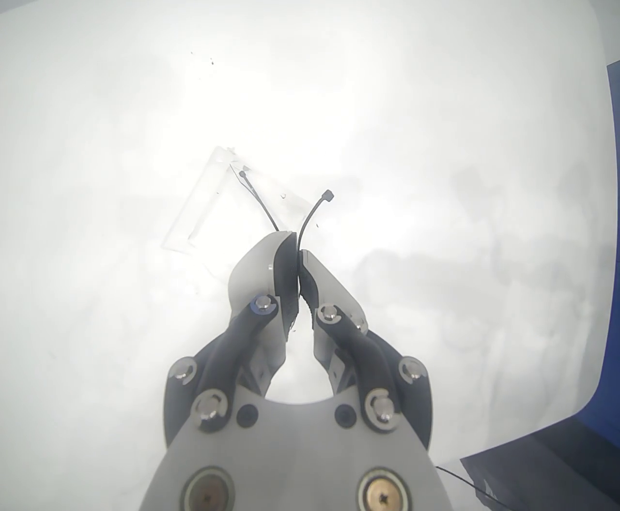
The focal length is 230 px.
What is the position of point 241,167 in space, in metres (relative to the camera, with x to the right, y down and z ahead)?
(-0.056, -0.083, 0.217)

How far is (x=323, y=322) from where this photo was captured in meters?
0.086

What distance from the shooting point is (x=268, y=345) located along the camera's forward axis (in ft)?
0.273

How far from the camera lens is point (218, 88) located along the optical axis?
0.206 meters

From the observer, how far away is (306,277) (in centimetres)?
11.3

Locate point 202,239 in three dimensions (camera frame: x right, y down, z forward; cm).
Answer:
(-9.5, -1.5, 22.3)

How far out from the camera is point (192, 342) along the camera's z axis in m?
0.236

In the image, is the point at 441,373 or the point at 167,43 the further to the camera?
the point at 441,373

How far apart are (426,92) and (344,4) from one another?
0.114m

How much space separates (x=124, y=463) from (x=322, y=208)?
37.0 centimetres

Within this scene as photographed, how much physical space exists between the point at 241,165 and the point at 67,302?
0.223 m

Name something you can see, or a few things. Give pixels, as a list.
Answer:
- clear plastic bag [203,208]
- thin black zip tie [312,213]

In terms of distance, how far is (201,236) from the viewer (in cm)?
22.2

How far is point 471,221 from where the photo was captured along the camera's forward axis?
0.801 ft

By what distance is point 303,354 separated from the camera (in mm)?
247

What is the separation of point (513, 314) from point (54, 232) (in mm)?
507

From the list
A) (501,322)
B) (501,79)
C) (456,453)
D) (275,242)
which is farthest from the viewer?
(456,453)

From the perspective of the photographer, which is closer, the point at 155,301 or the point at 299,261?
the point at 299,261
